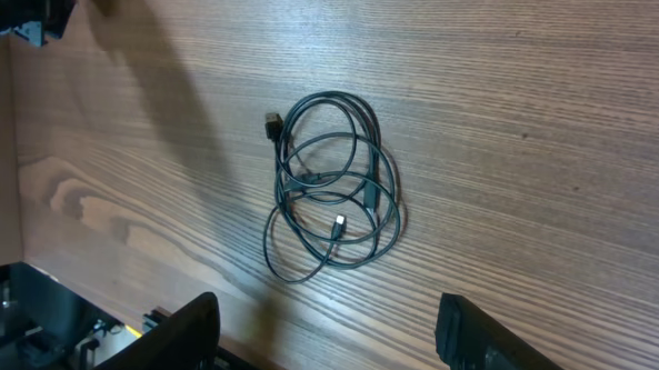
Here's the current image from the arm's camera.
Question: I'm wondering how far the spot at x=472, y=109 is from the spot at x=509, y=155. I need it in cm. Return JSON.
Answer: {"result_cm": 4.7}

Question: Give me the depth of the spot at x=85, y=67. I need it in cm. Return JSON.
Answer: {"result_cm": 54.0}

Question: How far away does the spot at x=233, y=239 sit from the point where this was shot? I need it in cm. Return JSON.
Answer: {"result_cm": 44.5}

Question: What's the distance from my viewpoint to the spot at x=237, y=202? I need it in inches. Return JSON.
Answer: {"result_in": 17.1}

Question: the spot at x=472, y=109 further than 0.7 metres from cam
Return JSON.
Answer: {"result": false}

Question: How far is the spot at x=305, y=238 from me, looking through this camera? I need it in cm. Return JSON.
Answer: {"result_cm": 39.6}

